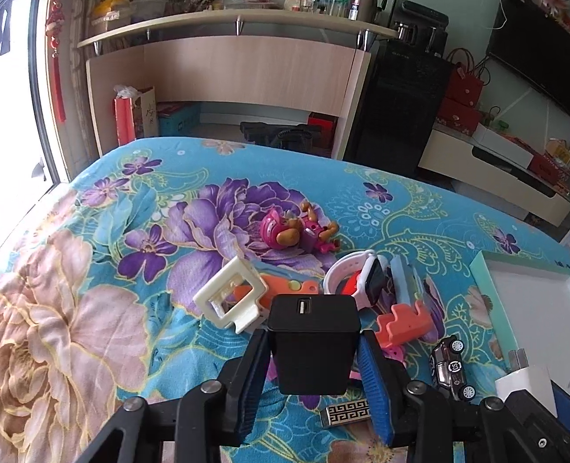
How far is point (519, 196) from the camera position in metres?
1.18

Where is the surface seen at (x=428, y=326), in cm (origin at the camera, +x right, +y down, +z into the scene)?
(12.5, 8.1, 20.1)

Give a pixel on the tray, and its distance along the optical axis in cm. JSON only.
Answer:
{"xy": [539, 314], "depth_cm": 23.3}

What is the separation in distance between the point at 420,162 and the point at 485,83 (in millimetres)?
709

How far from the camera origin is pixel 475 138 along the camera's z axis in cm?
118.5

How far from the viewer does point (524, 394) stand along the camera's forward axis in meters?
0.08

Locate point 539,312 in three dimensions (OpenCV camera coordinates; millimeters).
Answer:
(355, 100, 236)

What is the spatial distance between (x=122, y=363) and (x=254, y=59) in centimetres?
143.2

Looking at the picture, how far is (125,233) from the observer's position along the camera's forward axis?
26.5cm

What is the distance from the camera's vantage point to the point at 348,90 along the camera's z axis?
107.1cm

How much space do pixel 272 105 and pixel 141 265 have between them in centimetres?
133.3

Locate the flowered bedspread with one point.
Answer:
[65,329]

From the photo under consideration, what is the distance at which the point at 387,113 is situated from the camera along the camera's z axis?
1111mm

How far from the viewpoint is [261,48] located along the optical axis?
1.14 metres

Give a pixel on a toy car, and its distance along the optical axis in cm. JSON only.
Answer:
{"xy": [452, 366], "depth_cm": 16.3}

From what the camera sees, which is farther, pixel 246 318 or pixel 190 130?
pixel 190 130

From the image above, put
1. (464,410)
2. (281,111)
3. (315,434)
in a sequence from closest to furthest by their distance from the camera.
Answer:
(464,410), (315,434), (281,111)

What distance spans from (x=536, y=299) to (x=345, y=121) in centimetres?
87.2

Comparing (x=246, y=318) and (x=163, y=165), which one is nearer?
(x=246, y=318)

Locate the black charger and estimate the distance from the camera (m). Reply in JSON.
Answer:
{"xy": [313, 342], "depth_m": 0.112}

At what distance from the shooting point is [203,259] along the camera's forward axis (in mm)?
257
